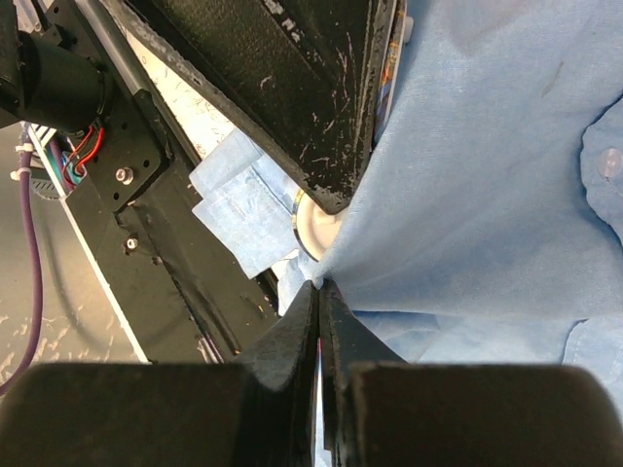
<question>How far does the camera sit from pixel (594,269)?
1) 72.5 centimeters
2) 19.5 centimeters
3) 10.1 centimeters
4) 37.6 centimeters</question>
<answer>2) 19.5 centimeters</answer>
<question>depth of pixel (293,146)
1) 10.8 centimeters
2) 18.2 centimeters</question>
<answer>1) 10.8 centimeters</answer>
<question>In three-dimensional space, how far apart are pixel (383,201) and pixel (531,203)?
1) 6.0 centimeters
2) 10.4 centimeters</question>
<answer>2) 10.4 centimeters</answer>
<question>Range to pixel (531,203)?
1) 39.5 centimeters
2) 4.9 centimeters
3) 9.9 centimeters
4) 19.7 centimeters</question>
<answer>4) 19.7 centimeters</answer>
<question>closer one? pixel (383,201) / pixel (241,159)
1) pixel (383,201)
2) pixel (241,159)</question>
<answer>1) pixel (383,201)</answer>
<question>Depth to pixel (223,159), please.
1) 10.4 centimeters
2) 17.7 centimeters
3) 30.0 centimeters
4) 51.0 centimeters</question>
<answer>3) 30.0 centimeters</answer>
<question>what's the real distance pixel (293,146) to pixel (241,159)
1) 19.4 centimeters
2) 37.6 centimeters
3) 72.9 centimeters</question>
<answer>1) 19.4 centimeters</answer>
